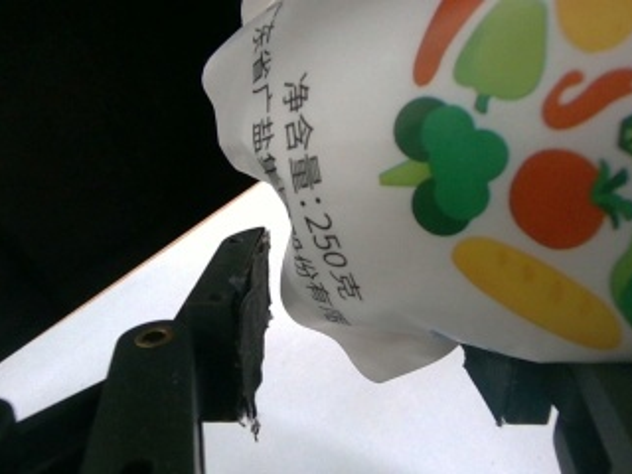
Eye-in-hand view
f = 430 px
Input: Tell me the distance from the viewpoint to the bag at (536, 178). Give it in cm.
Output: The camera is 5.1 centimeters from the bag at (536, 178).
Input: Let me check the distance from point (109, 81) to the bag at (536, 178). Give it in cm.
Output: Close to 112.4 centimeters.
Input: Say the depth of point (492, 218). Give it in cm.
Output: Its depth is about 5.6 centimeters.
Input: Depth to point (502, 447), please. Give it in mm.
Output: It's roughly 166 millimeters from the lens.
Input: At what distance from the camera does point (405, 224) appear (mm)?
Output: 63 millimeters, roughly.
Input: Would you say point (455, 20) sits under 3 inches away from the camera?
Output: Yep
